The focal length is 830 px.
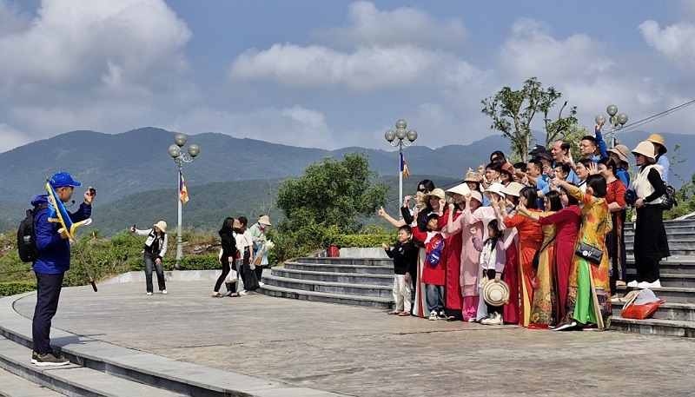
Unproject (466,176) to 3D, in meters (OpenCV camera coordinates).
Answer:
(1.72, -0.31, 11.90)

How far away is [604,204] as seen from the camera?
9.45m

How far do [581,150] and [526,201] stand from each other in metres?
0.94

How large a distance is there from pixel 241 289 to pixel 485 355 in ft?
39.4

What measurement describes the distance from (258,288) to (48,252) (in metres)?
10.2

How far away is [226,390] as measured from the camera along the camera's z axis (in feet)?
19.4

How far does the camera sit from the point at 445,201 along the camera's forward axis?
38.7 feet

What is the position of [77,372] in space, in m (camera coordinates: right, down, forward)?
(-2.53, 1.63, 7.73)

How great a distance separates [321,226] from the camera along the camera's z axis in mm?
28141

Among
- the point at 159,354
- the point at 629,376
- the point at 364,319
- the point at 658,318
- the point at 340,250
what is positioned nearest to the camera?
the point at 629,376

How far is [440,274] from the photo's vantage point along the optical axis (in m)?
11.4

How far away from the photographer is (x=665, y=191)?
9852mm

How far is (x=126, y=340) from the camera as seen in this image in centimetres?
912

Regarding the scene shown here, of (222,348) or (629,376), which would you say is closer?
(629,376)

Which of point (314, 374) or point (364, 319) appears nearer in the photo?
point (314, 374)

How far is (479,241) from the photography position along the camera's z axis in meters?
10.9

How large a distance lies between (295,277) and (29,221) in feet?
35.6

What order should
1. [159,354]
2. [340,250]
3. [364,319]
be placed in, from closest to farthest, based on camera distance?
[159,354], [364,319], [340,250]

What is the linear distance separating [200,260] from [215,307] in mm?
12430

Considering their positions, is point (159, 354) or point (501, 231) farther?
point (501, 231)

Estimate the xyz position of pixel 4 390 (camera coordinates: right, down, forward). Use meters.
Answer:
(-3.13, 1.75, 7.54)

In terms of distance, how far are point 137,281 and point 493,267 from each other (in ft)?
56.3

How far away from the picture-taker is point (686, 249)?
1416 centimetres
